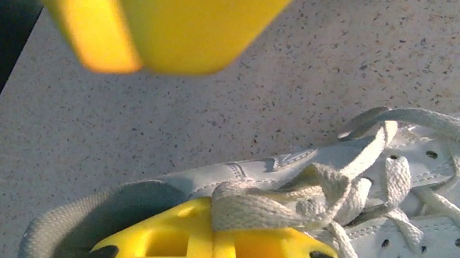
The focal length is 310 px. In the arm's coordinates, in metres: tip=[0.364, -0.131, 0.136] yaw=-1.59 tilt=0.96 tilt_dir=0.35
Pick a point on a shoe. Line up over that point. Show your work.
Shoe: pixel (376, 195)
Going straight down, the gripper lands at: (304, 227)
Error right in the picture ≈ 0.046 m
Error up in the picture ≈ 0.009 m
Picture right, in the arm's axes = (cos(yaw), sin(yaw)) = (cos(-1.59), sin(-1.59)) = (-0.019, -1.000)
Picture up, in the arm's axes = (-sin(yaw), cos(yaw)) = (1.000, -0.019)
Move = error right × picture right + error up × picture up = 0.046 × (-0.019, -1.000) + 0.009 × (1.000, -0.019) = (0.008, -0.046) m
Target = tip + move = (0.364, -0.131) + (0.008, -0.046) = (0.372, -0.177) m
Length of the move = √(0.008² + (-0.046)²) = 0.047 m
Lined up to begin with (within 0.02 m)? 0.047 ≥ 0.02, so no
